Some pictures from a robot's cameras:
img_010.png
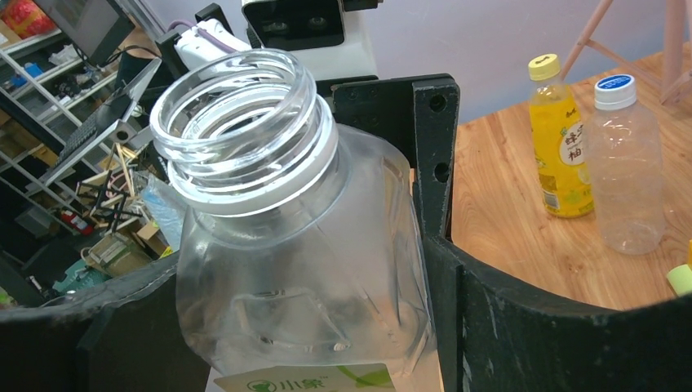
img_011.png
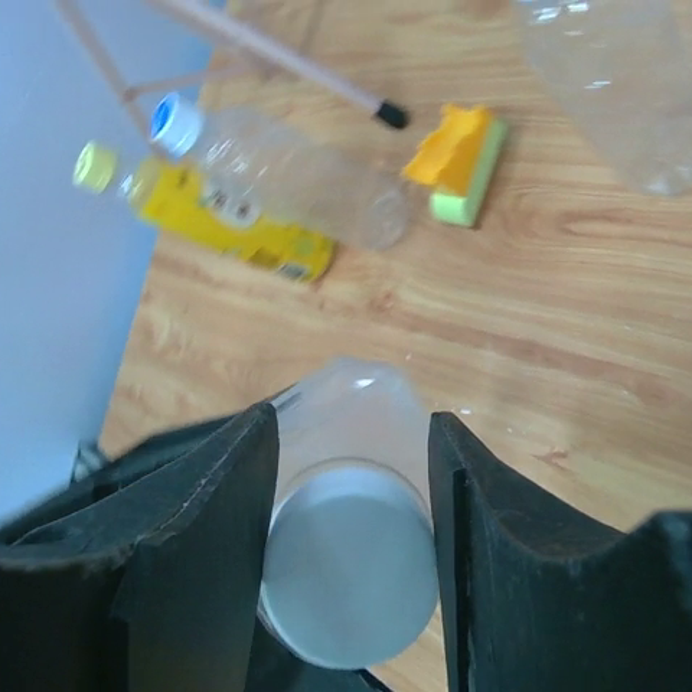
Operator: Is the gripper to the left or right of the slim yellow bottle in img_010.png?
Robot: Left
